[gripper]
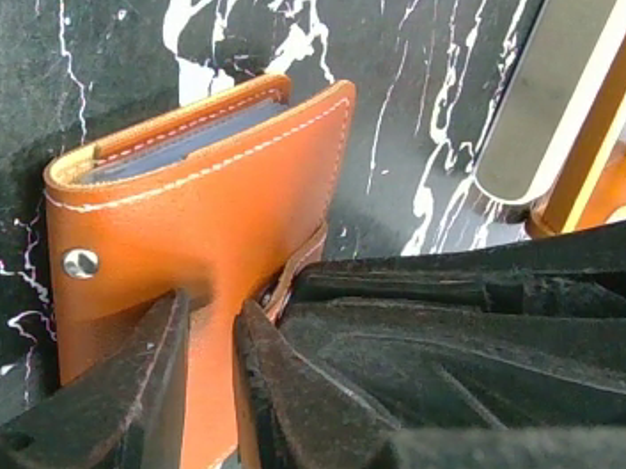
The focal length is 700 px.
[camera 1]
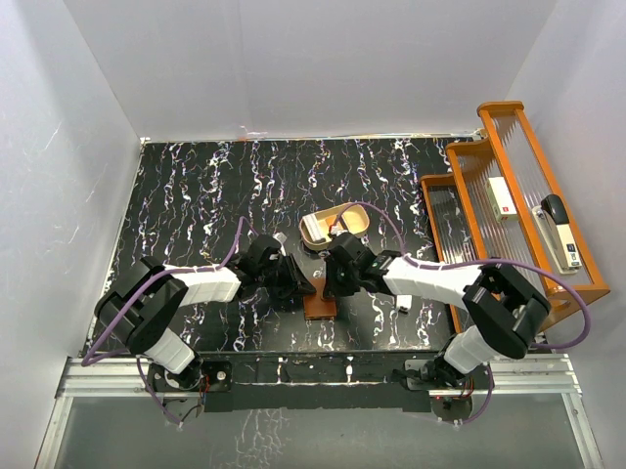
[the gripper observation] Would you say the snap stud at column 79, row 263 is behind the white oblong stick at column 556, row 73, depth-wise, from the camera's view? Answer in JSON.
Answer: {"result": false}
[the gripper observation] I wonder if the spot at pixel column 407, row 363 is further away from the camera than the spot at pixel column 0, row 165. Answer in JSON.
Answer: {"result": true}
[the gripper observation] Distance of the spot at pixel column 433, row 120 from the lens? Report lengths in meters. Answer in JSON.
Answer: {"result_m": 0.261}
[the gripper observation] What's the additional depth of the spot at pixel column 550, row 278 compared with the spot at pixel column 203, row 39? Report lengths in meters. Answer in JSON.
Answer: {"result_m": 0.021}
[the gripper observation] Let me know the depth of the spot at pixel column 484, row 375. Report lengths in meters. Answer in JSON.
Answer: {"result_m": 0.148}
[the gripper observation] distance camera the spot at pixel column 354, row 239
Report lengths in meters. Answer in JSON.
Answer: {"result_m": 0.253}
